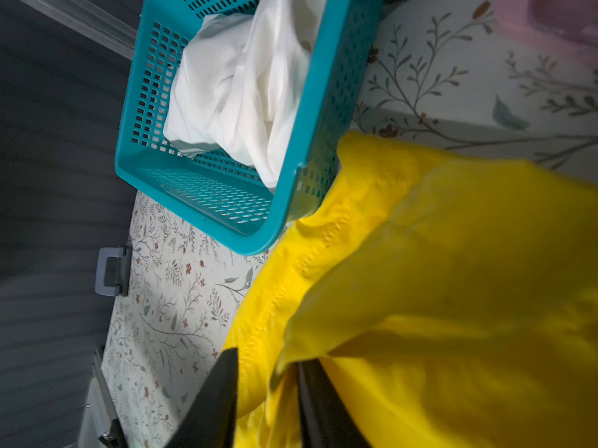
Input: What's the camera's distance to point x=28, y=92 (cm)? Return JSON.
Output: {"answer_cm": 40.7}
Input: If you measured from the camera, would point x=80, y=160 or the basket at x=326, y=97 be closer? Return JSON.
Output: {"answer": "basket at x=326, y=97"}
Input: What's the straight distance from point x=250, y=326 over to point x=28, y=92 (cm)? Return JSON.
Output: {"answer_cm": 57.3}
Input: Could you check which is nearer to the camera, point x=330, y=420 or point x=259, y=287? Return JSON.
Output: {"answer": "point x=330, y=420"}
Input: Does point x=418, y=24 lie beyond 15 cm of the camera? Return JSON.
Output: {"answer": true}
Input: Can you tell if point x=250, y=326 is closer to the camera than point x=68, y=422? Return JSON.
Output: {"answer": true}
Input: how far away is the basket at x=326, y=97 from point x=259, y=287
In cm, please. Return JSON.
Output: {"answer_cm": 19.6}
